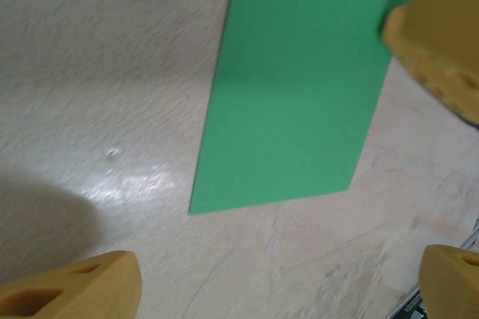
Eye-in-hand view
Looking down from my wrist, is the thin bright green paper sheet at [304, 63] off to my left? nope
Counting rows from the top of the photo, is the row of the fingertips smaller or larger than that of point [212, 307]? smaller
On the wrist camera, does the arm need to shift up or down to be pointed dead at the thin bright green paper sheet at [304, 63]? up
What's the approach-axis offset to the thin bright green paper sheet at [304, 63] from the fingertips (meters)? 0.066
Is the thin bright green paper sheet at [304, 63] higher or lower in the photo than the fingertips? higher
